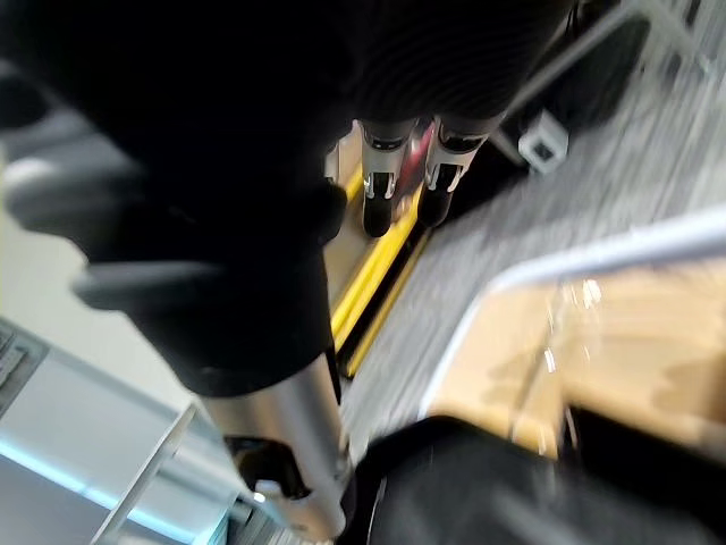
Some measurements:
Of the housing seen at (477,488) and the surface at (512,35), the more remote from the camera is the housing seen at (477,488).
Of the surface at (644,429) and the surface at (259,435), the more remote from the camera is the surface at (644,429).
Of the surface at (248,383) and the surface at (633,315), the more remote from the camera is the surface at (633,315).
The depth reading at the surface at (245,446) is 4.2 in.
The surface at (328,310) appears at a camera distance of 3.7 in.
